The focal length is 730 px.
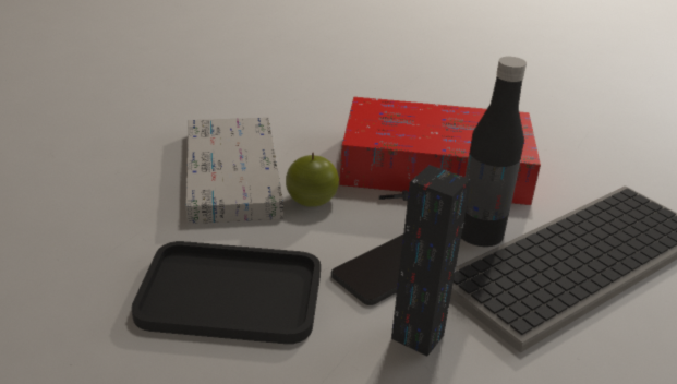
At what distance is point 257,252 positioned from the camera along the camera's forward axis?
2.780ft

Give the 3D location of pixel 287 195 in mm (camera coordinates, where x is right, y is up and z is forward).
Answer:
(-69, -5, 975)

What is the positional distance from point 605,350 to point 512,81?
30.0cm

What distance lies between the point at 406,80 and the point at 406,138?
1.128ft

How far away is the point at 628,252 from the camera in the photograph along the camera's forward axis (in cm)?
87.6

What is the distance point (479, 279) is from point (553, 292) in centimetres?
8.1

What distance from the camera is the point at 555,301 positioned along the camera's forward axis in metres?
0.794

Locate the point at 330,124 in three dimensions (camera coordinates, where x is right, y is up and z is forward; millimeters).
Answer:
(-12, 106, 1152)

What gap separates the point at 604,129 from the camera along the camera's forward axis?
1.182 meters

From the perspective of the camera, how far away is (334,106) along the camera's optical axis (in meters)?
1.208

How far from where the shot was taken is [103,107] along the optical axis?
3.828ft

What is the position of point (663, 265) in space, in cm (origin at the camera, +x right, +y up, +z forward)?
(38.7, -8.8, 87.6)

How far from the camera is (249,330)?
73.7cm

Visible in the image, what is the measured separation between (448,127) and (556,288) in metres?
0.303

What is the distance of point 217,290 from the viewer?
80.2 centimetres

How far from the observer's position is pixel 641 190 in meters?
1.029
